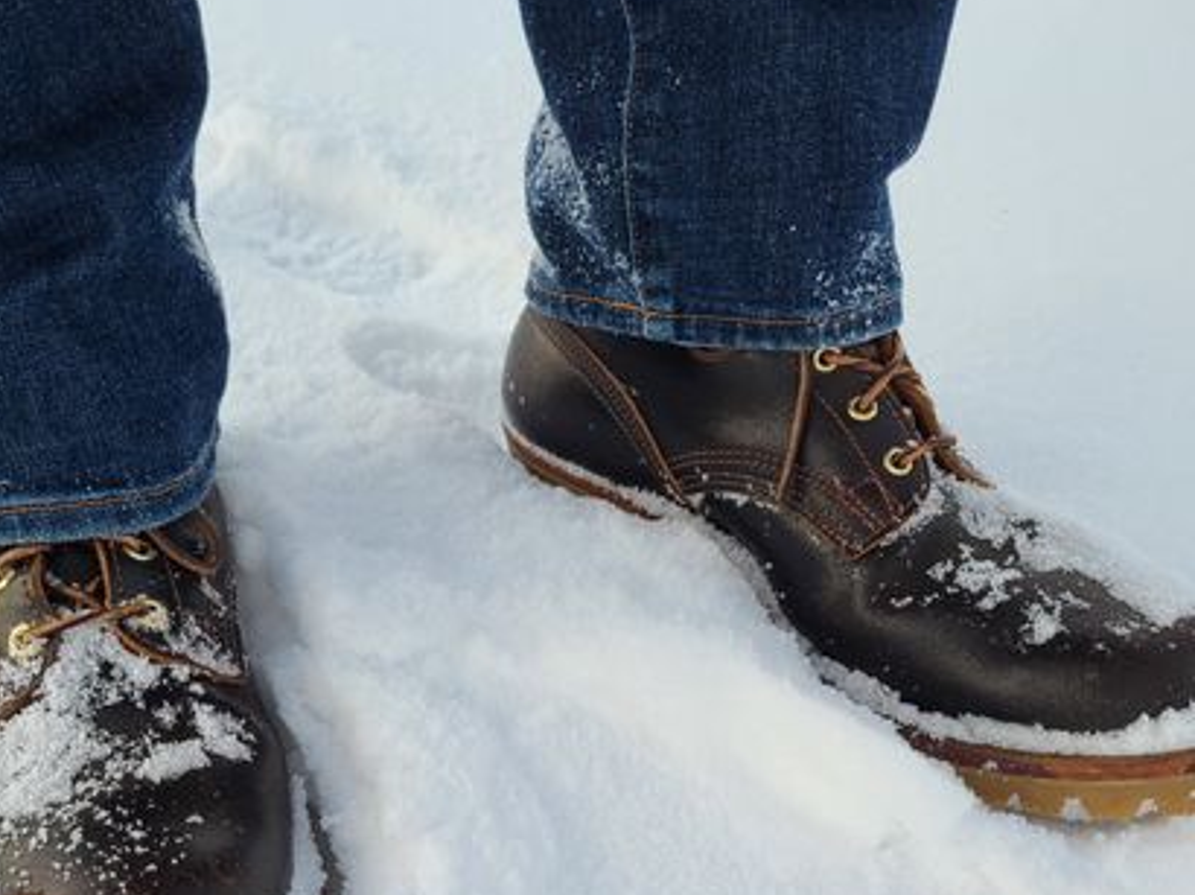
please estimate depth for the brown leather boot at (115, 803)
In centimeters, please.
71.6 centimetres
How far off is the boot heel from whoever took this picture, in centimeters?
90.2 centimetres
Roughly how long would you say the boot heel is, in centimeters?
7.5 centimetres
